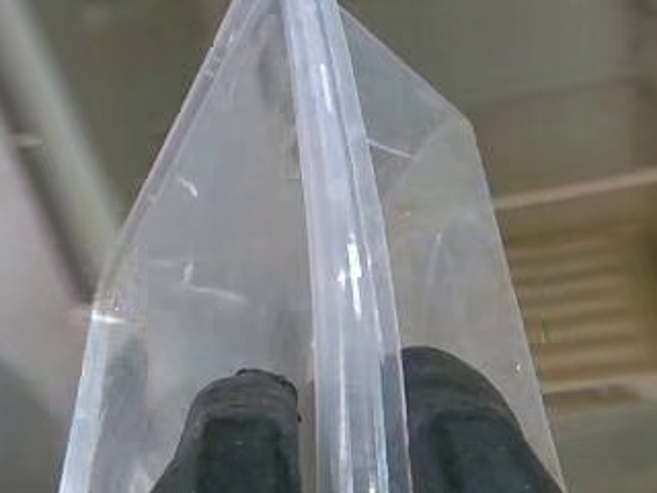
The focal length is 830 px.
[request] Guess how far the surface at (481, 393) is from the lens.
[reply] 85 mm
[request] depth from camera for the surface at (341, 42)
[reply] 128 mm
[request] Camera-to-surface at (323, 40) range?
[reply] 125 mm
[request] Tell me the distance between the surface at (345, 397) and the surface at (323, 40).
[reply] 63 mm
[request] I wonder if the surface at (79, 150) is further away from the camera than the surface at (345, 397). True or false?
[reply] true
